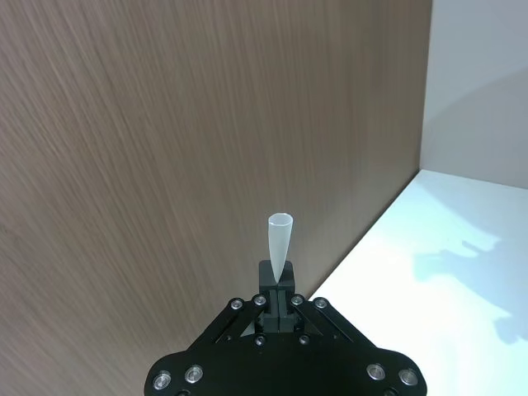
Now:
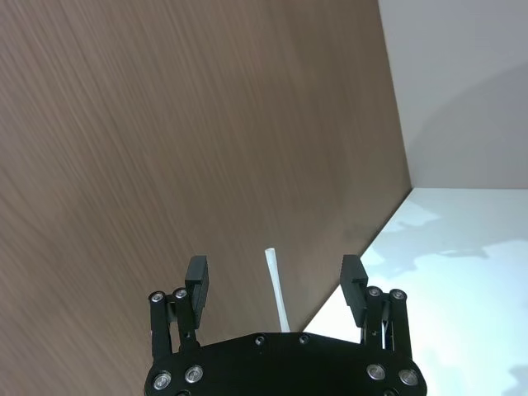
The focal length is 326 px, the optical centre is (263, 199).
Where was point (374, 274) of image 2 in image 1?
[372, 262]
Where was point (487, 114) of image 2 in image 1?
[523, 104]
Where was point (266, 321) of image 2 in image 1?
hidden
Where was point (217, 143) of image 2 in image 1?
[235, 113]
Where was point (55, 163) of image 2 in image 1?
[24, 134]
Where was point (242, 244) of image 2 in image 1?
[248, 231]
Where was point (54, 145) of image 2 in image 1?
[22, 108]
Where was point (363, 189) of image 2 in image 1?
[376, 170]
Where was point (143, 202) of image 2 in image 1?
[140, 185]
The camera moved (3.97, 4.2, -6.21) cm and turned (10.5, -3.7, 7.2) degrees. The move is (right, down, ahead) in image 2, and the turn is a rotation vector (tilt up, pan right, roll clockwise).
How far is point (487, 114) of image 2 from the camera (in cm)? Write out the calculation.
In image 1: (523, 104)
Lens distortion: small
Corrected for the turn = (523, 104) rotated by (-10.5, 3.7, -7.2) degrees = (536, 130)
Disparity in x = 536 - 487 = 49 px
Pixels from centre = 536 - 263 = 273 px
Depth = (focal length × move right - pixels from centre × move ahead) / disparity = (326 × 3.97 - 273 × (-6.21)) / 49 = (1294.22 - (-1695.33)) / 49 = 2989.55 / 49 = 61.0 cm
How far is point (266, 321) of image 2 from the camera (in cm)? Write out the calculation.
In image 1: hidden, so can't triangulate
Estimated depth ≈ 43.5 cm
